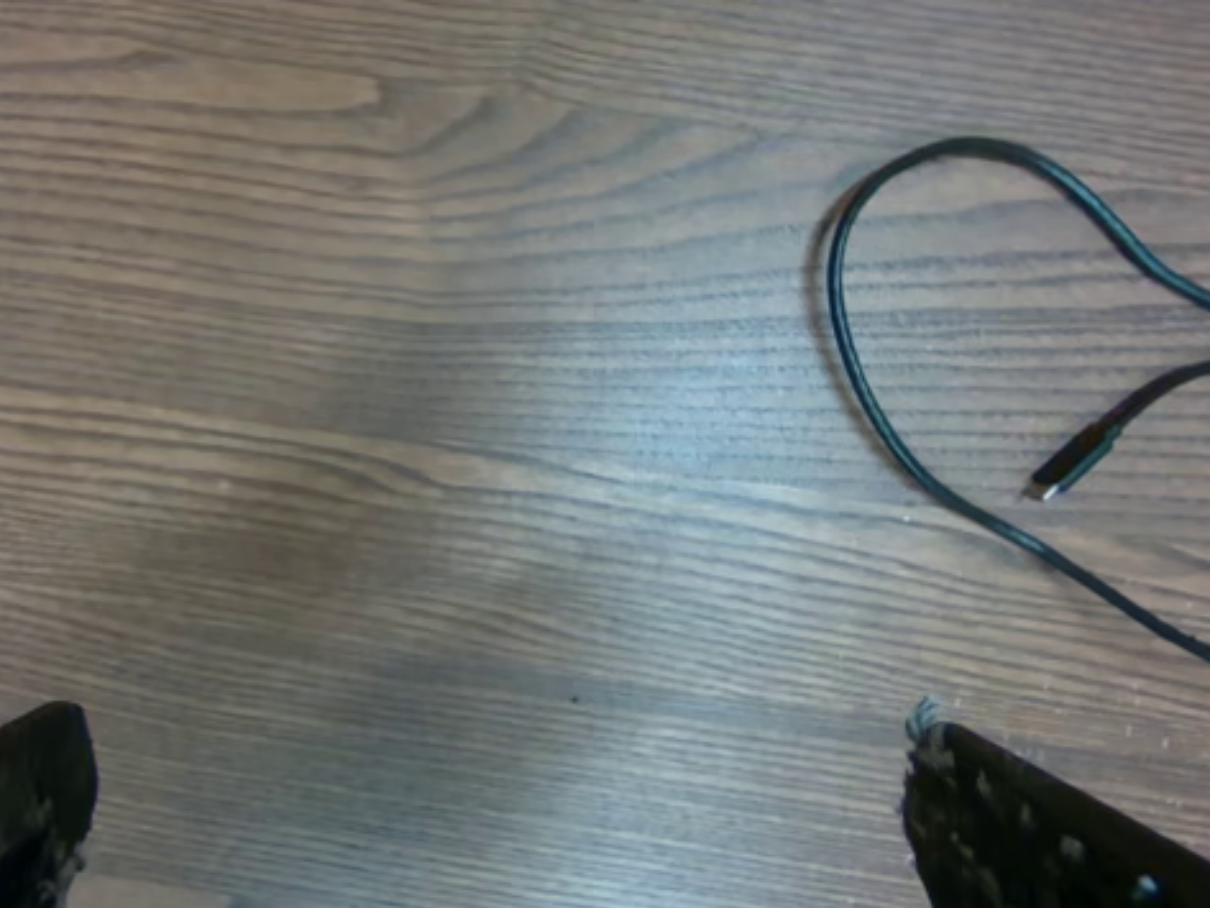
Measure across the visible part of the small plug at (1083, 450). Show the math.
True size: about 3.6 cm
Endpoints: (1033, 497), (1112, 425)
Size in the image = sqrt((1112 - 1033)^2 + (497 - 425)^2) = 107 px
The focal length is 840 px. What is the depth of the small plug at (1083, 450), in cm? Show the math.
Depth = focal length * true size / size in the image = 840 * 3.6 / 107 = 28.3 cm
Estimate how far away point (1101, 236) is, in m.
0.28
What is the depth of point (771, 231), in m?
0.28
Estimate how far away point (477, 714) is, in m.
0.28
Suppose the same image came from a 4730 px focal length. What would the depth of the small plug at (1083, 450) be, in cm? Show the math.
Depth = focal length * true size / size in the image = 4730 * 3.6 / 107 = 159.1 cm
